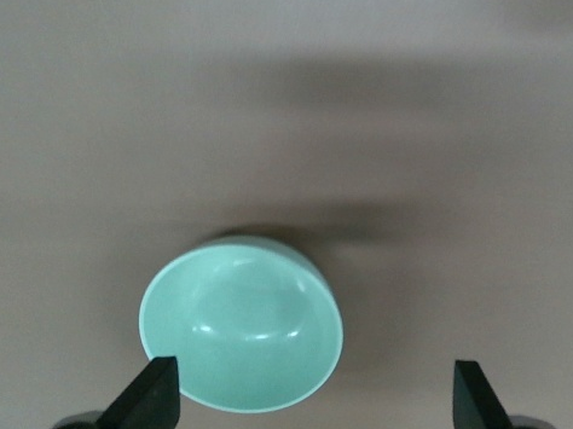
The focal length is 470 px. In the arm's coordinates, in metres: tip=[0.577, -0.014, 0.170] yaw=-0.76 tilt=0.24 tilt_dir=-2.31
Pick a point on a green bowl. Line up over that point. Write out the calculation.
Green bowl: pixel (313, 387)
Where the gripper would land: (331, 197)
Offset right in the image ≈ -0.014 m
Offset up in the image ≈ -0.118 m
Image right, in the arm's axes = (cos(yaw), sin(yaw)) = (cos(-0.76), sin(-0.76)) = (0.725, -0.689)
Image up, in the arm's axes = (-sin(yaw), cos(yaw)) = (0.689, 0.725)
Move = offset right * image right + offset up * image up = -0.014 * (0.725, -0.689) + (-0.118) * (0.689, 0.725) = (-0.091, -0.076) m
Goal = tip + move = (0.577, -0.014) + (-0.091, -0.076) = (0.486, -0.090) m
Length of the move = sqrt((-0.091)^2 + (-0.076)^2) = 0.119 m
Lined up before moving (within 0.02 m)? 0.119 >= 0.02, so no
